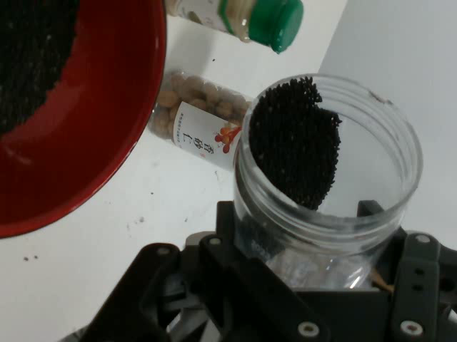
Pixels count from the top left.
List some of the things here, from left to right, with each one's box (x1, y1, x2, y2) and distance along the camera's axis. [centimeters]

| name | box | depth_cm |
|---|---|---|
| red bowl | [0, 0, 166, 237] | 26.0 |
| black seeds | [0, 0, 79, 135] | 22.8 |

